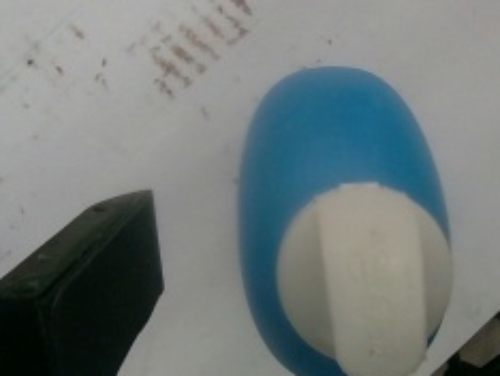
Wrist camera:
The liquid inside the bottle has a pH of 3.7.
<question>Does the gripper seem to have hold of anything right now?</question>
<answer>No, the dark finger on the left isn't visibly holding or touching anything.</answer>
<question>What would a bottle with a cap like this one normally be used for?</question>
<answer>It is normally used for storing and dispensing a liquid.</answer>
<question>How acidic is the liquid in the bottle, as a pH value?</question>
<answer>pH 3.7</answer>
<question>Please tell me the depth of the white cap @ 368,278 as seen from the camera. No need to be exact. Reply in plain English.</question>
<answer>Maybe 8 cm.</answer>
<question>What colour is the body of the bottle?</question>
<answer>Blue</answer>
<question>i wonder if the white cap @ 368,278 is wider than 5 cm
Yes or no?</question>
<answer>no</answer>
